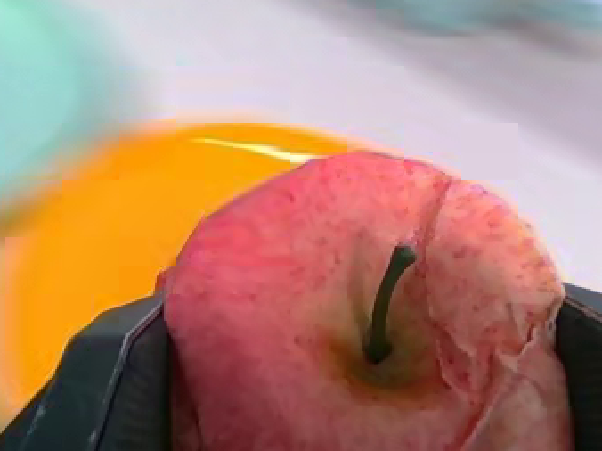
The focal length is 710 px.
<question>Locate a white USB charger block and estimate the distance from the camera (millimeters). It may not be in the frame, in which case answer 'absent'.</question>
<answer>absent</answer>
<question>Find a pink-red apple and give the pixel. It may not be in the frame, in which case answer 'absent'.</question>
<answer>x=366, y=407</answer>
